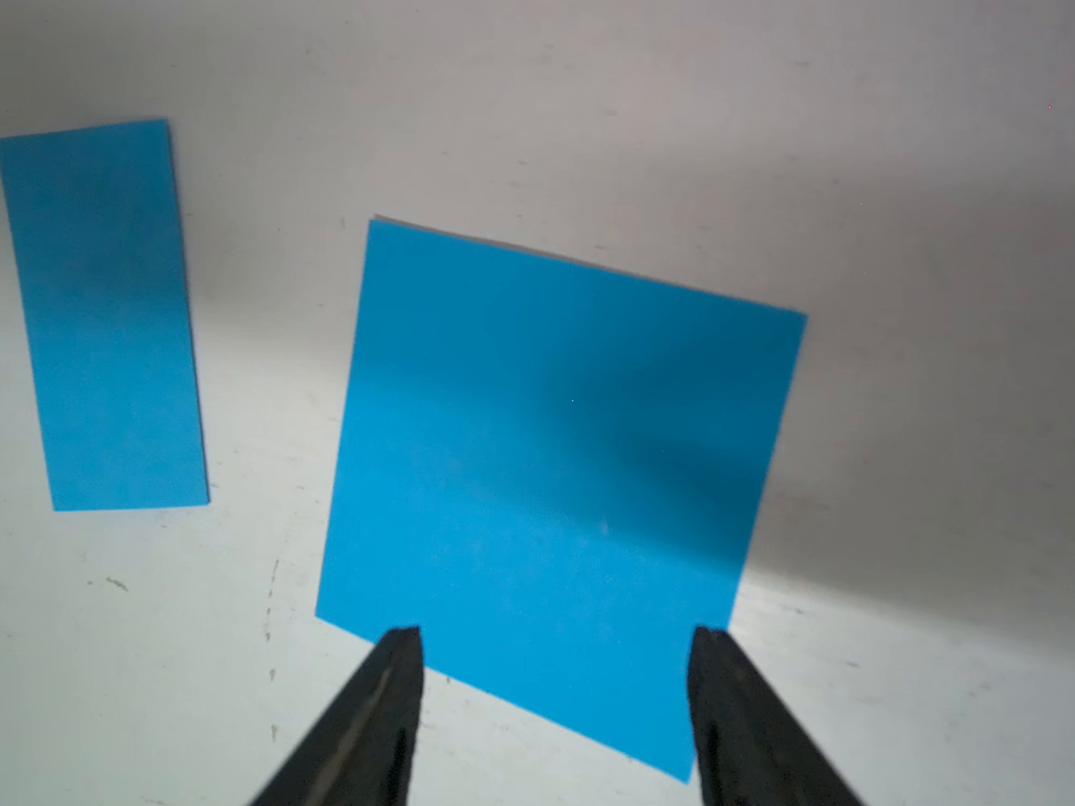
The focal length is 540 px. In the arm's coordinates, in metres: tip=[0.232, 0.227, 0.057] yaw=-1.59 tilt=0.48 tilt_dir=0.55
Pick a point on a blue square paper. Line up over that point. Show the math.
Blue square paper: pixel (565, 412)
Where the gripper would land: (603, 541)
Error right in the picture: about -0.011 m
Error up in the picture: about 0.032 m
Picture right, in the arm's axes = (cos(yaw), sin(yaw)) = (cos(-1.59), sin(-1.59)) = (-0.019, -1.000)
Picture up, in the arm's axes = (-sin(yaw), cos(yaw)) = (1.000, -0.019)
Move = error right * picture right + error up * picture up = -0.011 * (-0.019, -1.000) + 0.032 * (1.000, -0.019) = (0.032, 0.010) m
Target = tip + move = (0.232, 0.227) + (0.032, 0.010) = (0.264, 0.237) m
Length of the move = sqrt(0.032^2 + 0.010^2) = 0.034 m
Lined up before the move (within 0.02 m)? 0.034 >= 0.02, so no
